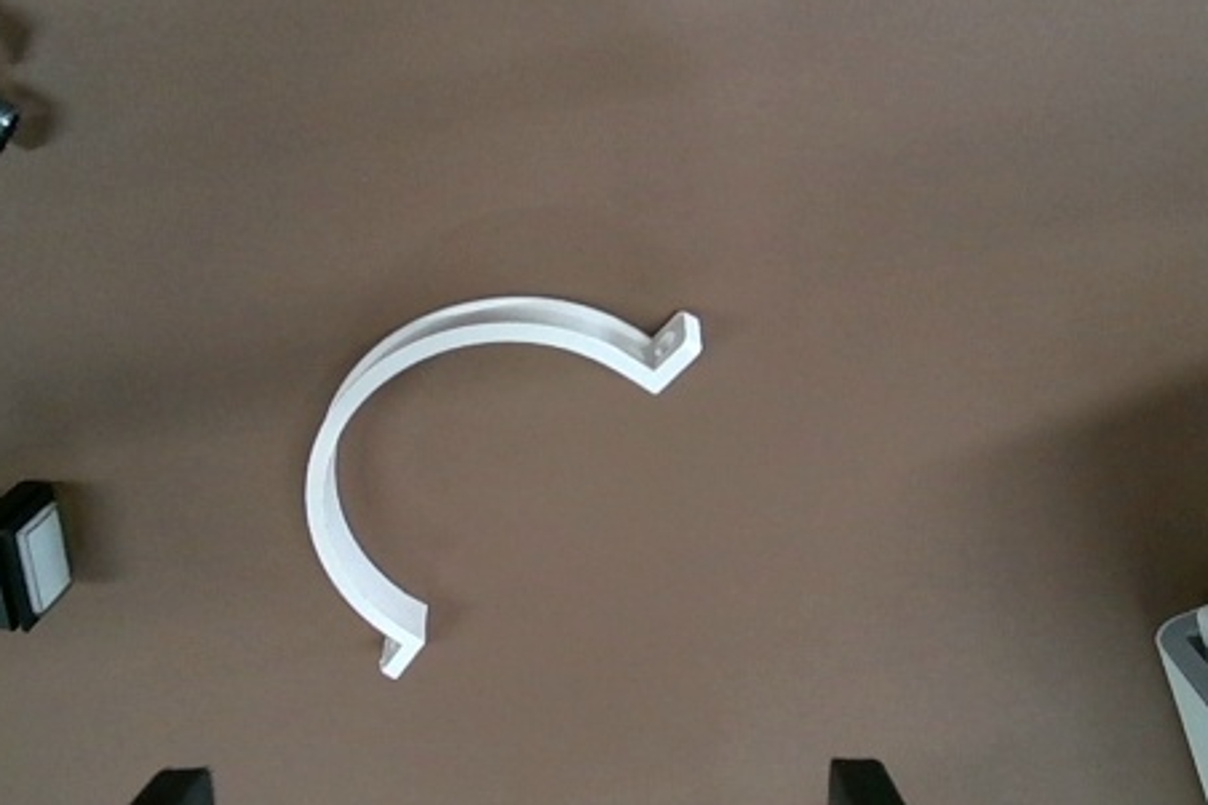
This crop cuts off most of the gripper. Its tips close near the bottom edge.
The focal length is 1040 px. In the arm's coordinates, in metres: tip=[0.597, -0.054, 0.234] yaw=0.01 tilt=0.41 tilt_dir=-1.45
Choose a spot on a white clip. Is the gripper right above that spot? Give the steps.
White clip: at (522, 319)
Spot straight below the gripper: (528, 247)
Gap right in the image ~ -0.004 m
Gap up in the image ~ -0.026 m
Image right, in the arm's axes = (cos(yaw), sin(yaw)) = (cos(0.01), sin(0.01)) = (1.000, 0.010)
Image up, in the arm's axes = (-sin(yaw), cos(yaw)) = (-0.010, 1.000)
Move = gap right * image right + gap up * image up = -0.004 * (1.000, 0.010) + (-0.026) * (-0.010, 1.000) = (-0.004, -0.026) m
Goal = tip + move = (0.597, -0.054) + (-0.004, -0.026) = (0.593, -0.080) m
Distance to move = sqrt((-0.004)**2 + (-0.026)**2) = 0.026 m
Lined up (within 0.02 m)? 0.026 >= 0.02, so no
